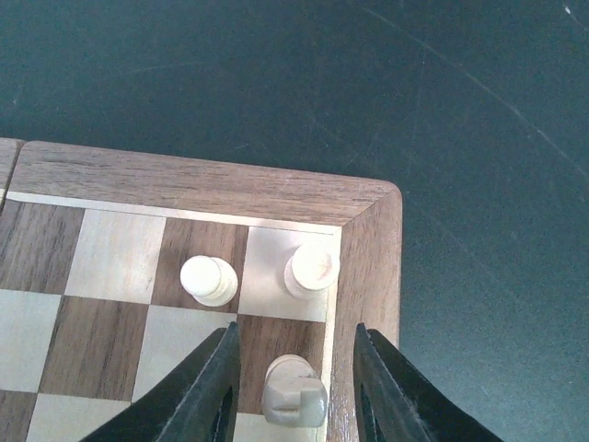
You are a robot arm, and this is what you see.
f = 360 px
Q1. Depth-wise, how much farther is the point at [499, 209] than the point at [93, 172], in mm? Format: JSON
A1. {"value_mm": 28}

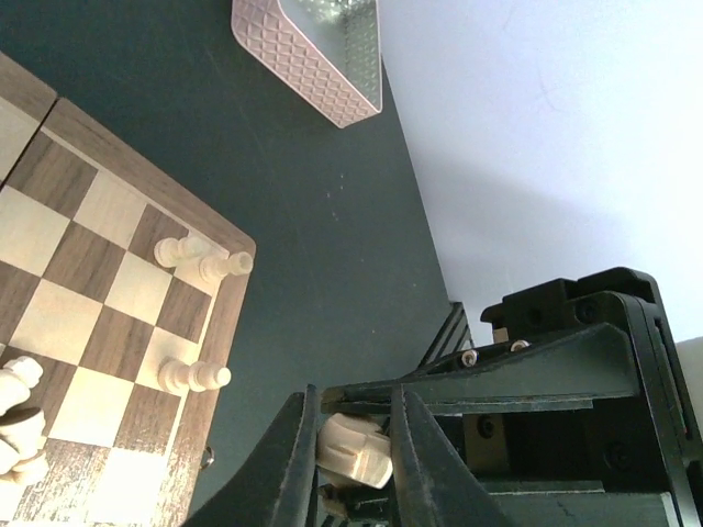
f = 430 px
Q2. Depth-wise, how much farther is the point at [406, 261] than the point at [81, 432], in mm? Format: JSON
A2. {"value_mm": 400}

